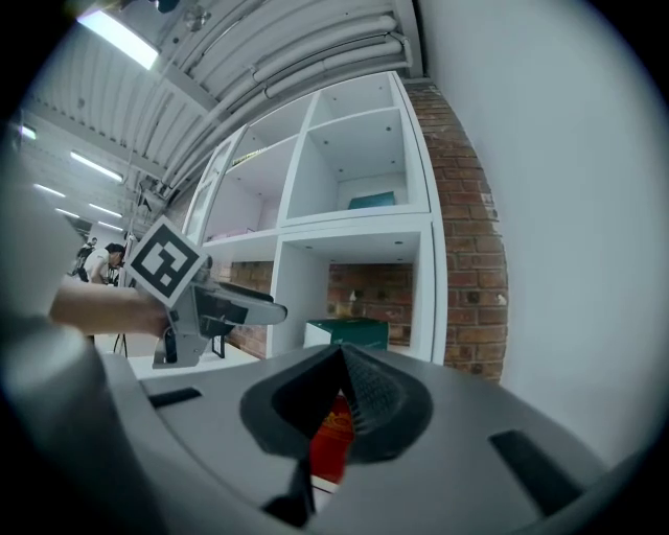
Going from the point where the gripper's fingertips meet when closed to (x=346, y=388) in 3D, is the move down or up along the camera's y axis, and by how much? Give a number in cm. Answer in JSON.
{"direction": "down", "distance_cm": 3.4}

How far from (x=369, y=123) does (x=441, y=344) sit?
51.0 cm

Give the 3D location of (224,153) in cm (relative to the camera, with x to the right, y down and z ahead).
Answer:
(-58.3, -58.5, 60.5)

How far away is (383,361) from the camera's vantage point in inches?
3.00

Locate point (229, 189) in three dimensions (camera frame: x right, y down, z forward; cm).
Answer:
(-46.0, -32.8, 55.8)

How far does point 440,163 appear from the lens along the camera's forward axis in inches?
20.12

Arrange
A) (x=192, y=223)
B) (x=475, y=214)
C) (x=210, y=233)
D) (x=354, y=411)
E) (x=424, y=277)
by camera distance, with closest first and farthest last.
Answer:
(x=354, y=411) < (x=424, y=277) < (x=475, y=214) < (x=210, y=233) < (x=192, y=223)

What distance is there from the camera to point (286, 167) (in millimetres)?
515

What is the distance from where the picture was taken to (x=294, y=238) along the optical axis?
0.302 meters

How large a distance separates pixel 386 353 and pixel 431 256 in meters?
0.169

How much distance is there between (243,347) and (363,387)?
905mm

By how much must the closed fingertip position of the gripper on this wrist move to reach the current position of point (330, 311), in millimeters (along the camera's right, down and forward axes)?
(-17, 117, 469)

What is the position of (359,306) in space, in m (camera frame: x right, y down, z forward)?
(0.076, 0.142, 0.540)

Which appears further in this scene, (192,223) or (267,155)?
(192,223)

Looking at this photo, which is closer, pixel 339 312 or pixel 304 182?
pixel 304 182

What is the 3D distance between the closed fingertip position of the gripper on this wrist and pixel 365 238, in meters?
0.199

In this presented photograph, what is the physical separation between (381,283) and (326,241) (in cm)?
30.0

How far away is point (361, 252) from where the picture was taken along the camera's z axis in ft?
1.154

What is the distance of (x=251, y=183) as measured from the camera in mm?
600

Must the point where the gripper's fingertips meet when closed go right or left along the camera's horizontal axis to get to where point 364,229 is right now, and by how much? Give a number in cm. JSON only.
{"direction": "right", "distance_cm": 5.1}

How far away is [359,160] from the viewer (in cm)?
46.6

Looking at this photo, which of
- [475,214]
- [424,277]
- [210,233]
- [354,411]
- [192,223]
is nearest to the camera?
[354,411]

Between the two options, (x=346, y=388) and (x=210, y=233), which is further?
(x=210, y=233)

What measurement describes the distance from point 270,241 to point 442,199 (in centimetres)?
59.8

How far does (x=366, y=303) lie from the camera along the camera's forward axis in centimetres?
53.2

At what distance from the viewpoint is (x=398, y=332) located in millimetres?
474

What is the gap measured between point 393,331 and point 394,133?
59.9 centimetres
